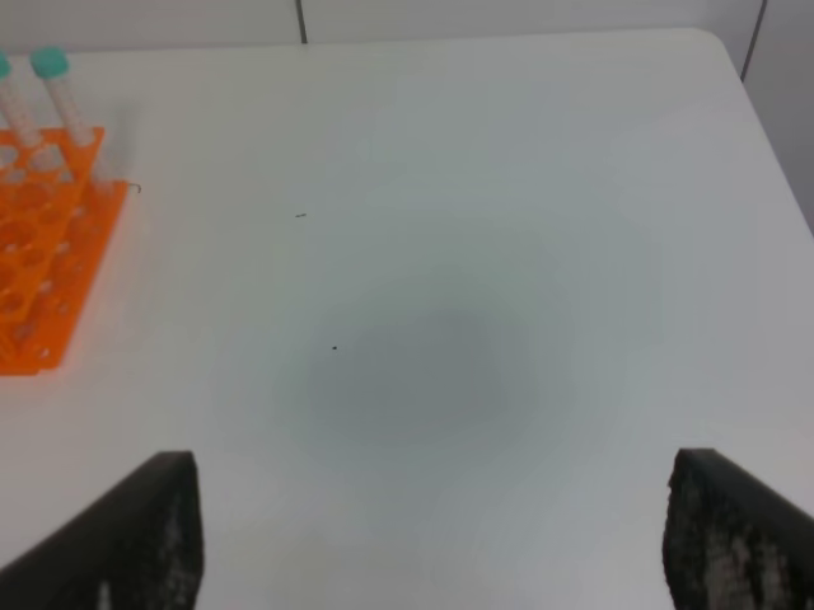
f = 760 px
> Which way, and how far, should the hand shift sideways to be centered on the test tube rack at <57, 216> (centimeters)? Number only. Positive means right.
-21.9
> How far must I push the gripper forward so the fingertips line up with the test tube rack at <57, 216> (centimeters)? Number only.
37.0
